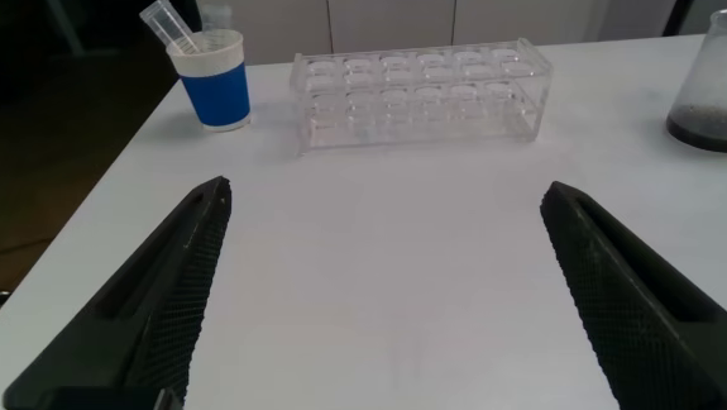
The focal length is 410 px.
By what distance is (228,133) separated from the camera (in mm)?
452

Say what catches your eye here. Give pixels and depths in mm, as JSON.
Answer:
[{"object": "cup", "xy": [214, 75], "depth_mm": 406}]

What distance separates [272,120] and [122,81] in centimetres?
256.4

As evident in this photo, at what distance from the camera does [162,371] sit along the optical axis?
0.074 m

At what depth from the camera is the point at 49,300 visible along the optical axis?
282mm

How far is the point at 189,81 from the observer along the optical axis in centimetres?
41.4

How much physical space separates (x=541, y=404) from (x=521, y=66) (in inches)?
11.72

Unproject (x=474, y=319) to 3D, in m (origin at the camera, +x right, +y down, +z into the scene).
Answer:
(0.070, 0.072, 0.258)

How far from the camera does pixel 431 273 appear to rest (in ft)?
0.945

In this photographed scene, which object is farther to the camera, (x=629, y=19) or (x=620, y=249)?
(x=629, y=19)

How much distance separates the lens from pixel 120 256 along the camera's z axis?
314mm

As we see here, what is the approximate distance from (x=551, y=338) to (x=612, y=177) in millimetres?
187

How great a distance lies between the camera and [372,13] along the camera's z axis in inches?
50.85

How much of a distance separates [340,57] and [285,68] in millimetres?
188

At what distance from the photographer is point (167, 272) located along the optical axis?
81 mm

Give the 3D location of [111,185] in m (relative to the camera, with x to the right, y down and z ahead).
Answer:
(-0.246, -0.019, 0.389)

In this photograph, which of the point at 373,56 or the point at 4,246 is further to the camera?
the point at 4,246

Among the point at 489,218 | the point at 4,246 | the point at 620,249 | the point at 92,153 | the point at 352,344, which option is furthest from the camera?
the point at 92,153
